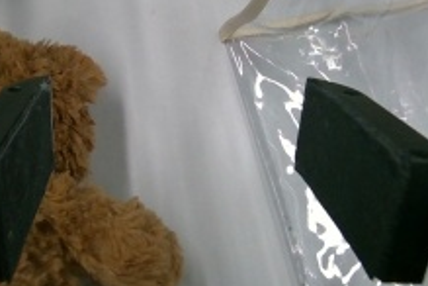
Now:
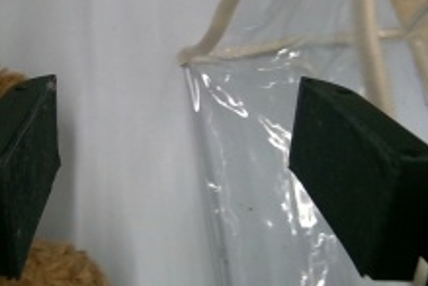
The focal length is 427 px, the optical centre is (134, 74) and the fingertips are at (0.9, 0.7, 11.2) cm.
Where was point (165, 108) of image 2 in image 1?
[211, 82]
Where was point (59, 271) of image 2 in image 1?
[135, 220]
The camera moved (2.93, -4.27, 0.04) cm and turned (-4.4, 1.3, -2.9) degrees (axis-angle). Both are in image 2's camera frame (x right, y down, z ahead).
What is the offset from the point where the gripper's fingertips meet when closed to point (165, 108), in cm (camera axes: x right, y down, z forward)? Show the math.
Match in image 1: (211, 82)
Lens distortion: small
Without the rotation = (211, 82) rotated by (4.4, -1.3, 2.9) degrees = (201, 53)
Disparity in y = 53 − 108 = -55 px
Pixels from centre = 53 − 74 = -21 px
Depth = (focal length × move down − pixels from centre × move ahead) / disparity = (427 × (-4.27) − (-21) × 0.04) / (-55) = (-1823.29 − (-0.84)) / (-55) = -1822.45 / (-55) = 33.1 cm
Right of the camera = (x − centre x) × depth / focal length = (165 − 134) × 33.1 / 427 = 2.4 cm
Down from the camera = (y − centre y) × depth / focal length = (108 − 74) × 33.1 / 427 = 2.6 cm
Offset = (right, down, depth) − fingertips = (2.4, 2.6, 33.1) − (0.9, 0.7, 11.2) = (1.5, 1.9, 21.9) cm
Between the fingers? no
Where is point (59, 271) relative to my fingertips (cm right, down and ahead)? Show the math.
Match in image 1: (135, 220)
Lens distortion: small
Without the rotation = (135, 220) rotated by (4.4, -1.3, 2.9) degrees = (119, 184)
Disparity in y = 184 − 271 = -87 px
Pixels from centre = 184 − 74 = 110 px
Depth = (focal length × move down − pixels from centre × move ahead) / disparity = (427 × (-4.27) − 110 × 0.04) / (-87) = (-1823.29 − 4.4) / (-87) = -1827.69 / (-87) = 21.0 cm
Right of the camera = (x − centre x) × depth / focal length = (59 − 134) × 21.0 / 427 = -3.7 cm
Down from the camera = (y − centre y) × depth / focal length = (271 − 74) × 21.0 / 427 = 9.7 cm
Offset = (right, down, depth) − fingertips = (-3.7, 9.7, 21.0) − (0.9, 0.7, 11.2) = (-4.6, 9.0, 9.8) cm
Between the fingers? no
